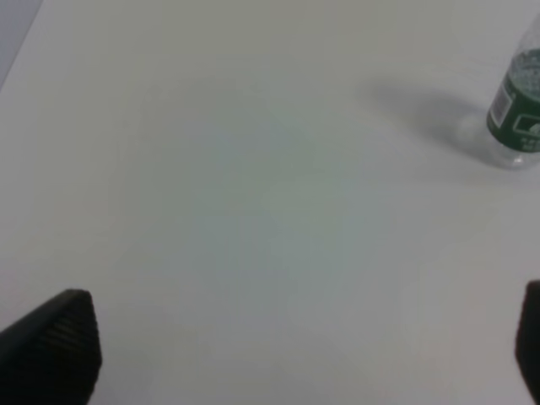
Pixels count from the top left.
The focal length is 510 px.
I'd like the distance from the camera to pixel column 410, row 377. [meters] Around 0.305 m.
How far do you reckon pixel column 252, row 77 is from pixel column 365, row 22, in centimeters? The distance is about 13.2 cm.
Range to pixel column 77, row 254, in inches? Somewhere near 14.0 in.
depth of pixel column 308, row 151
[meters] 0.412 m from the camera.
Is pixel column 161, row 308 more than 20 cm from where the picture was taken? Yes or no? yes
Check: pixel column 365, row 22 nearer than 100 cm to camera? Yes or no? yes
